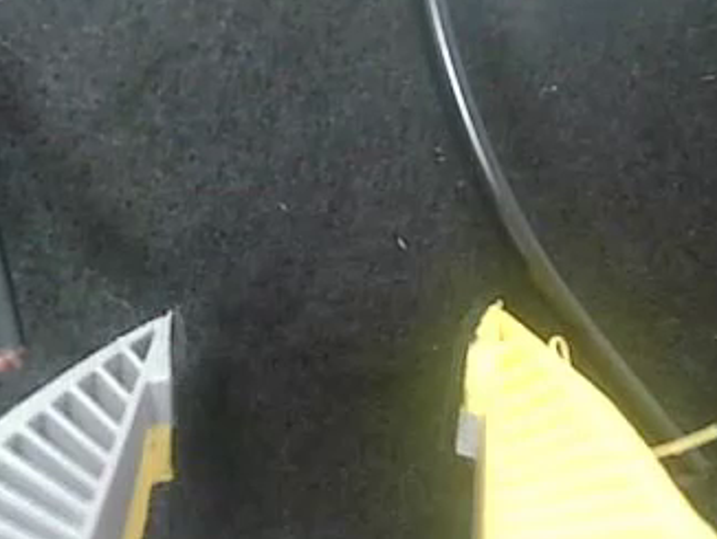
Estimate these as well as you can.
the depth at the spot at (x=671, y=62)?
13.5cm

Estimate depth: the spot at (x=399, y=155).
13.1cm

So which is further, the spot at (x=575, y=452) or the spot at (x=93, y=223)?
the spot at (x=93, y=223)

what depth is the spot at (x=678, y=69) at
13.5cm

What distance separates the spot at (x=399, y=155) from the spot at (x=678, y=69)?
3.9cm

